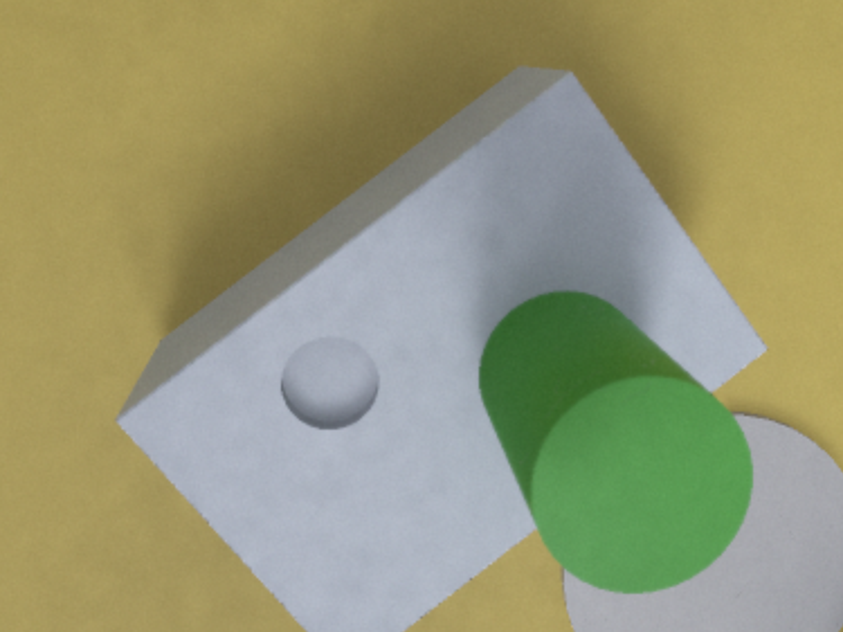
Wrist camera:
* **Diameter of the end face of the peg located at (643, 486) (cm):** 3.6 cm
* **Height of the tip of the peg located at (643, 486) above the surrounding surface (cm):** 6.4 cm
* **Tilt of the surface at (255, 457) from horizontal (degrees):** 0 degrees
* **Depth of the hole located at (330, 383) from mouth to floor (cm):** 0.5 cm
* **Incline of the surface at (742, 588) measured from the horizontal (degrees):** 0 degrees
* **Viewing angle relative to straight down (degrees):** 14 degrees
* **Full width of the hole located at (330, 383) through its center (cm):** 2.0 cm
